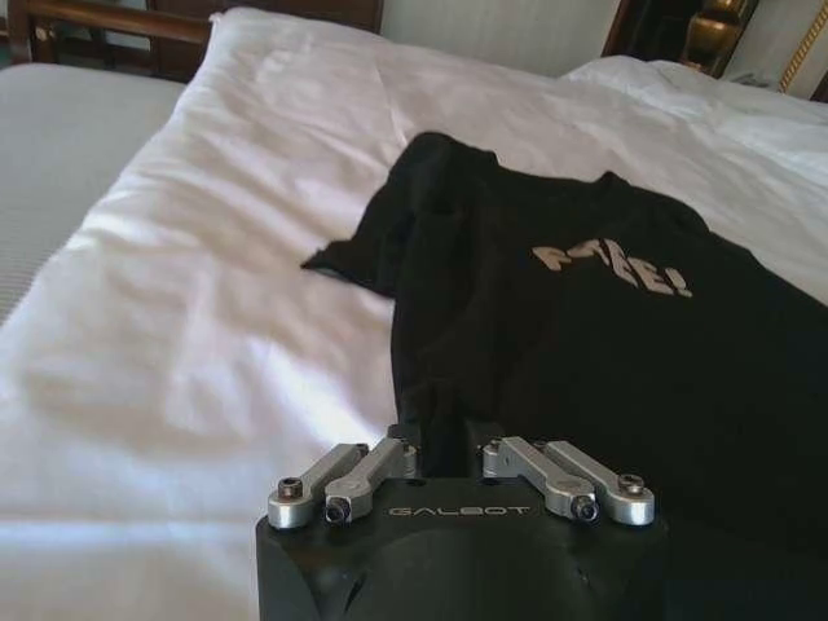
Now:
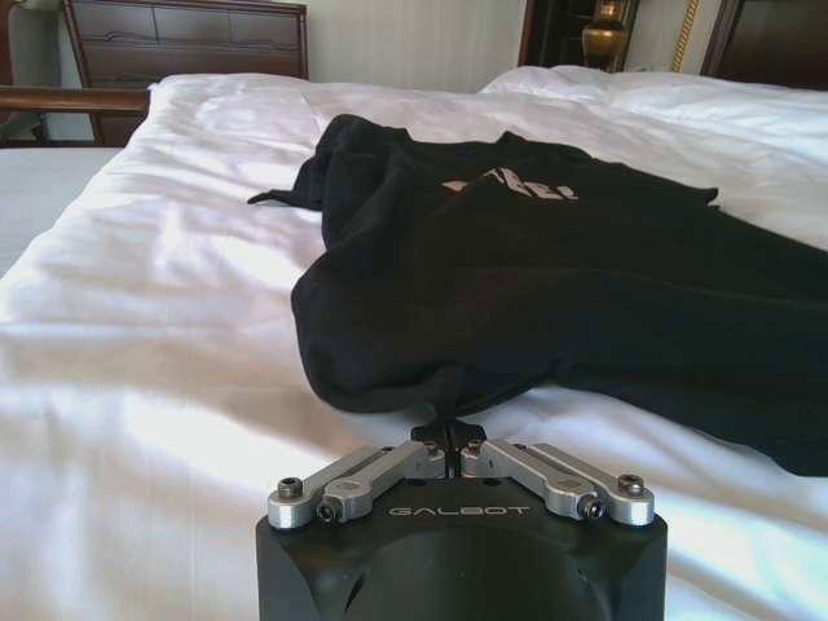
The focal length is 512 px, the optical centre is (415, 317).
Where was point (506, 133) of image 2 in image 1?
[609, 174]
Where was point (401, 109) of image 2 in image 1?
[485, 102]
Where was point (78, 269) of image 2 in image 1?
[70, 388]
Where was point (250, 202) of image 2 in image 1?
[303, 266]
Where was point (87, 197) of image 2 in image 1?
[111, 213]
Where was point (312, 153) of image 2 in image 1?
[384, 175]
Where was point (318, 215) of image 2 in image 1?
[387, 307]
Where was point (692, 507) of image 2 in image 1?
out of view
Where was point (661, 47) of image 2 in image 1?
[773, 54]
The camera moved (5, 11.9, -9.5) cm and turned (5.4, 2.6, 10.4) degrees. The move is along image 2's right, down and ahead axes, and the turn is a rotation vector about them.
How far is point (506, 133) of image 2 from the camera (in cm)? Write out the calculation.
Match in image 1: (609, 174)
Lens distortion: small
Without the rotation = (609, 174) rotated by (-5.4, -2.6, -10.4) degrees = (555, 197)
Disparity in y = 197 − 133 = 64 px
Pixels from centre = 197 − 317 = -120 px
Depth = (focal length × move down − pixels from centre × move ahead) ÷ disparity = (512 × 11.9 − (-120) × (-9.5)) ÷ 64 = (6092.8 − 1140) ÷ 64 = 4952.8 ÷ 64 = 77.4 cm
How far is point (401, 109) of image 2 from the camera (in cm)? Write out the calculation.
Match in image 1: (485, 102)
Lens distortion: small
Without the rotation = (485, 102) rotated by (-5.4, -2.6, -10.4) degrees = (425, 151)
Disparity in y = 151 − 109 = 42 px
Pixels from centre = 151 − 317 = -166 px
Depth = (focal length × move down − pixels from centre × move ahead) ÷ disparity = (512 × 11.9 − (-166) × (-9.5)) ÷ 42 = (6092.8 − 1577) ÷ 42 = 4515.8 ÷ 42 = 107.5 cm
